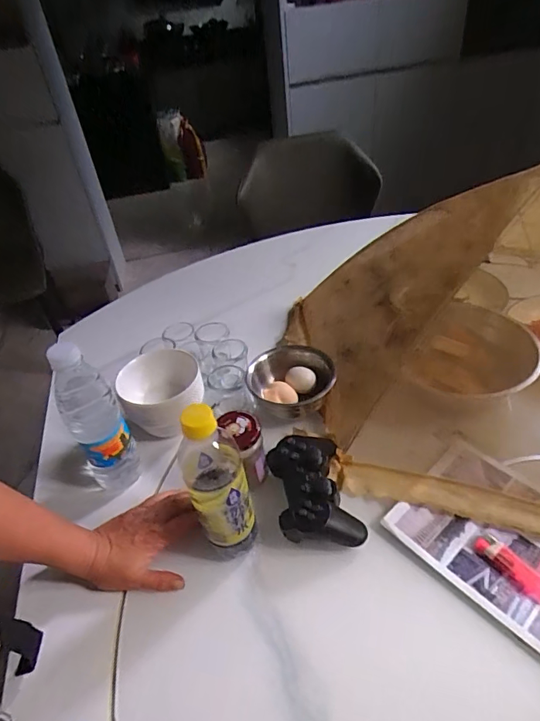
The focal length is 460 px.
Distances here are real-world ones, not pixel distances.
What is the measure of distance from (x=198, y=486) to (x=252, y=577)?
13.8cm

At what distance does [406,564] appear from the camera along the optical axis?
1.637ft

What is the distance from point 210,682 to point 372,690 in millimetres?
150

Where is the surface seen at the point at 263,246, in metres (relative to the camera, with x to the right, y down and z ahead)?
(-0.017, -0.293, 1.184)

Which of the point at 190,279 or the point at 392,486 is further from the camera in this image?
the point at 190,279

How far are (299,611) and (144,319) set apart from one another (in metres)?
1.090

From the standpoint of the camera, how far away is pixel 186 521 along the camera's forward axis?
0.544 meters

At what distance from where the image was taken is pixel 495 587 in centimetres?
47.0

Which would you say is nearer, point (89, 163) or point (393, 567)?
point (393, 567)

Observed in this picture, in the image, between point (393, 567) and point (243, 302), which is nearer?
point (393, 567)

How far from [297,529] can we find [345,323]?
0.349 meters

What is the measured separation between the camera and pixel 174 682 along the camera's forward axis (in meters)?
0.436

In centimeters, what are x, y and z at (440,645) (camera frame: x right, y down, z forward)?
(16.1, 27.0, 43.7)

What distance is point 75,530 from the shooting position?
0.496 metres

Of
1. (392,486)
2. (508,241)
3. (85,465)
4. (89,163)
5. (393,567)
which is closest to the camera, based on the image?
(393,567)

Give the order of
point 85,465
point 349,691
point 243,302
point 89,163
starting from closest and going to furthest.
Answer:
point 349,691
point 85,465
point 243,302
point 89,163

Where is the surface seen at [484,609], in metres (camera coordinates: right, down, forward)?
(0.212, 0.246, 0.456)

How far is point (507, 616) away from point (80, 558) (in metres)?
0.431

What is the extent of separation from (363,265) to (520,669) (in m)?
0.562

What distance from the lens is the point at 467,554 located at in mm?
499

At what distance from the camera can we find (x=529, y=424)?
0.732 m

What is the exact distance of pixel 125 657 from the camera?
0.450m

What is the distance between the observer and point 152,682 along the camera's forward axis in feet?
1.428
